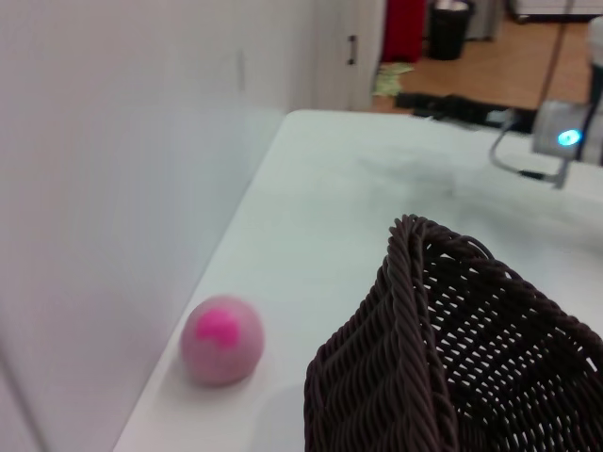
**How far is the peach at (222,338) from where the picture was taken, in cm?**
41.4 cm from the camera.

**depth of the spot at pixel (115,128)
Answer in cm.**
About 35.2 cm.

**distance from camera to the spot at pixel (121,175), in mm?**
It's about 367 mm away.

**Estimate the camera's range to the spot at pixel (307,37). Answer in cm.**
Looks like 89.1 cm.

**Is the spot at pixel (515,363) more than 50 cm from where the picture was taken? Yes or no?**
no

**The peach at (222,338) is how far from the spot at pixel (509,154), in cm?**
48.1 cm

